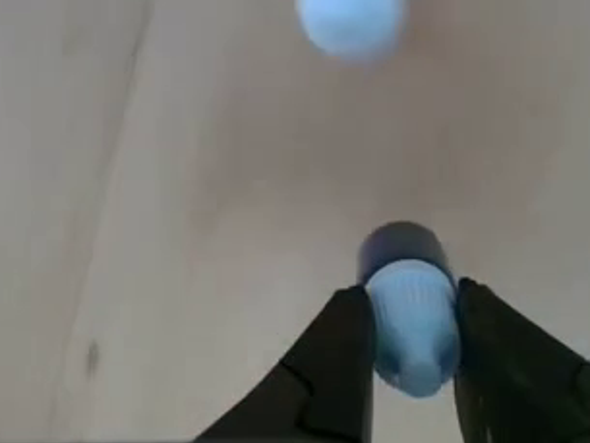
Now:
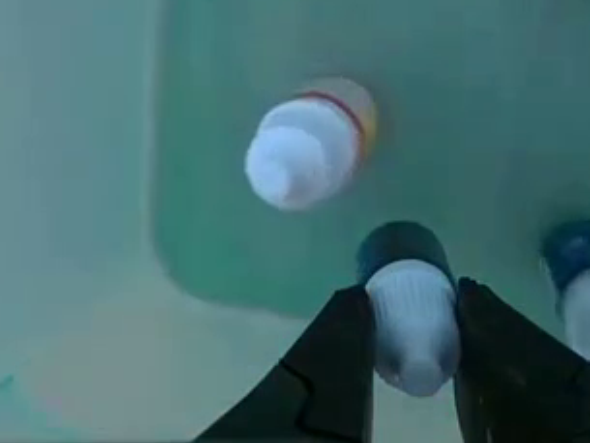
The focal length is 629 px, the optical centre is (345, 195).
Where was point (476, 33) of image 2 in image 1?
out of view
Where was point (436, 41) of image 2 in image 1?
out of view
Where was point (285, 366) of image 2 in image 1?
on the gripper
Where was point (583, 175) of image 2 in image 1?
out of view
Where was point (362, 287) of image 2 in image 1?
on the gripper
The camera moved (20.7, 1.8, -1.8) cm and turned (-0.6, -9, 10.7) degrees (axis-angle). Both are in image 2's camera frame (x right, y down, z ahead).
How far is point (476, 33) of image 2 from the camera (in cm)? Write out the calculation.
Match in image 1: out of view, so can't triangulate
Depth ≈ 13.4 cm
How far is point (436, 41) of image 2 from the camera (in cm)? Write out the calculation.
Match in image 1: out of view, so can't triangulate
Depth ≈ 13.6 cm
